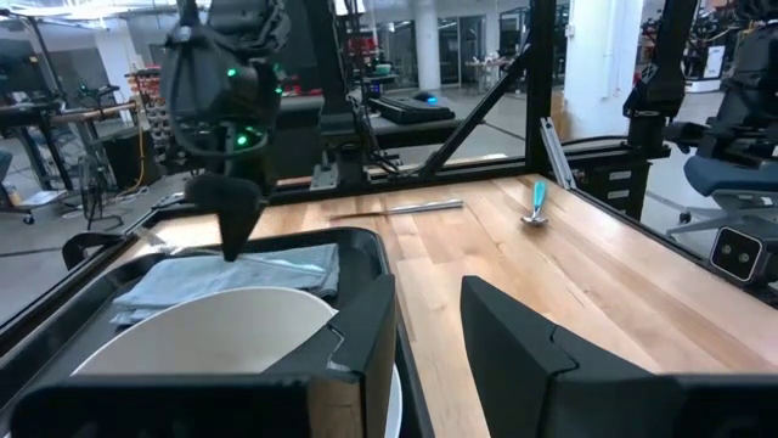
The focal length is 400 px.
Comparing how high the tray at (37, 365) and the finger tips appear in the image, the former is lower.
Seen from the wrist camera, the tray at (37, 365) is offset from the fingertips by 33.5cm to the left.
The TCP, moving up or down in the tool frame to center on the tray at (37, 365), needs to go 18.8cm down.
